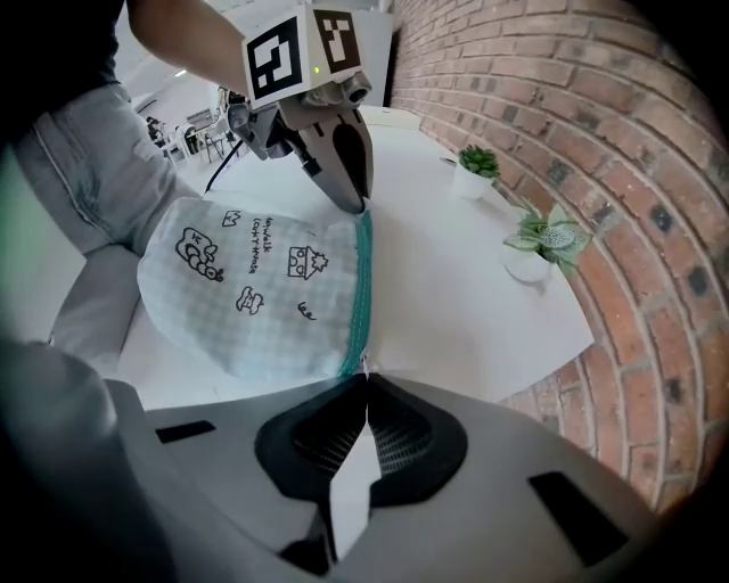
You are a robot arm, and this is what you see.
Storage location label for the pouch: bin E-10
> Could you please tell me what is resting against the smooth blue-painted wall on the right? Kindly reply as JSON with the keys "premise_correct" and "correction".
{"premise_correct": false, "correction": "The wall on the right is not smooth and painted blue; it is made of reddish bricks."}
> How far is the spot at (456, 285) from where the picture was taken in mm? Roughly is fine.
152
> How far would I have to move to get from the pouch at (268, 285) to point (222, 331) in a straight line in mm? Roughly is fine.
43
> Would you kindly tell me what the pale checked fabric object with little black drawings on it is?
It is a zippered pouch.
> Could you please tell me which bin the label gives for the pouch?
The label gives bin E-10 for the pouch.
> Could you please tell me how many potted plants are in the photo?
There are two potted plants.
